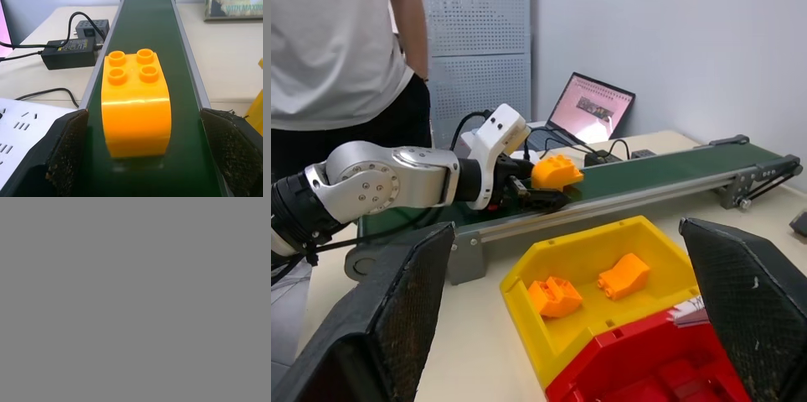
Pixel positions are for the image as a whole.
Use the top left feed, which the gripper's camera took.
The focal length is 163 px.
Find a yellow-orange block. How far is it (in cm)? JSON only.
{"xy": [136, 104], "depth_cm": 7.4}
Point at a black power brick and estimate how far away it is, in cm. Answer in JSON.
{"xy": [69, 53], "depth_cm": 25.9}
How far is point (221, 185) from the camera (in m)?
0.078
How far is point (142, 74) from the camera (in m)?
0.079
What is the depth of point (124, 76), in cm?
8.0
